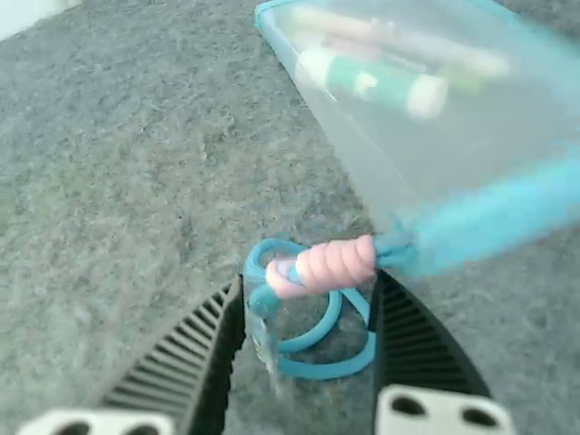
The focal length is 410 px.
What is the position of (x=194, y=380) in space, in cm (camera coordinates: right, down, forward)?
(-1.7, 3.2, 8.1)

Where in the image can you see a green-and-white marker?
(372, 82)

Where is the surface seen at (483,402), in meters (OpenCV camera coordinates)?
(0.036, 0.033, 0.073)

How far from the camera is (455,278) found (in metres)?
0.169

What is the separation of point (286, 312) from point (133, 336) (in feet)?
0.230

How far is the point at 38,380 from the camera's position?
0.587 feet

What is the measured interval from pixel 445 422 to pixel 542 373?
0.365ft

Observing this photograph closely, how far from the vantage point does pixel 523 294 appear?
0.540 feet

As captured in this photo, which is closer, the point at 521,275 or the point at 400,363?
the point at 400,363

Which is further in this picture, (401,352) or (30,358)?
(30,358)

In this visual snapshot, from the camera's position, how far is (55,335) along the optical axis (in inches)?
7.36

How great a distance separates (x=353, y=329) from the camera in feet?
0.543

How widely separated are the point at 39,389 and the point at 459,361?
17.4 cm

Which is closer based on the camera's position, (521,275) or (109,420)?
(109,420)

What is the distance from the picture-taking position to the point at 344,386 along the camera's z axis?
0.158m

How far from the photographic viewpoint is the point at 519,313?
16.2cm

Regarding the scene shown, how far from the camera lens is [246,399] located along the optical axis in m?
0.161

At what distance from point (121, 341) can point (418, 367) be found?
0.142m
